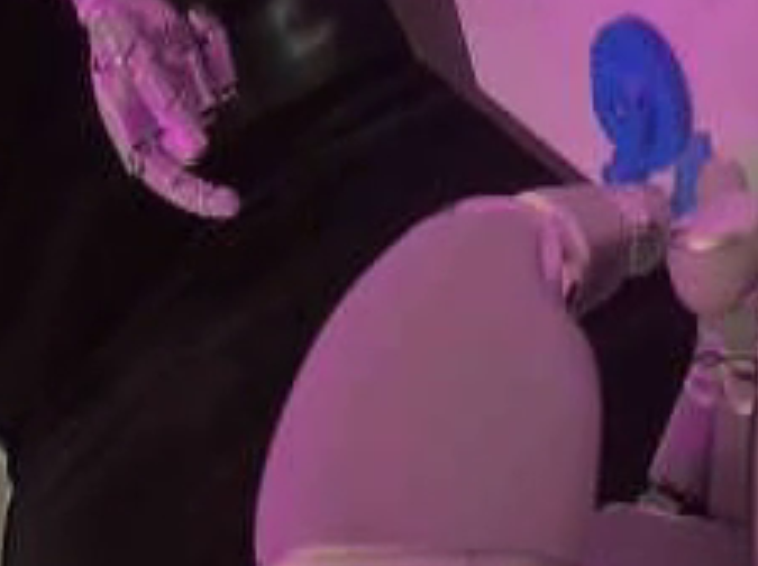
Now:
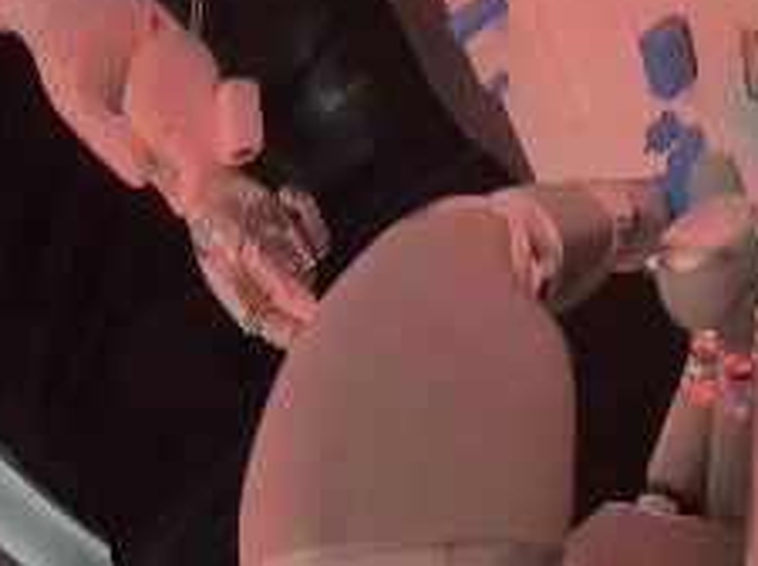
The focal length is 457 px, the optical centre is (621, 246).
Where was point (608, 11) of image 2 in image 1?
out of view
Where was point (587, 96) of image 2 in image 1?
out of view
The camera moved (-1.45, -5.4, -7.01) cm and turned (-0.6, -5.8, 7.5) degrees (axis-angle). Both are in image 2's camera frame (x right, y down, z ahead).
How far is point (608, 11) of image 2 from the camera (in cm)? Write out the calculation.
In image 1: out of view, so can't triangulate
Estimated depth ≈ 20.8 cm
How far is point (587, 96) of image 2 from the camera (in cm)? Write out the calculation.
In image 1: out of view, so can't triangulate
Estimated depth ≈ 27.8 cm
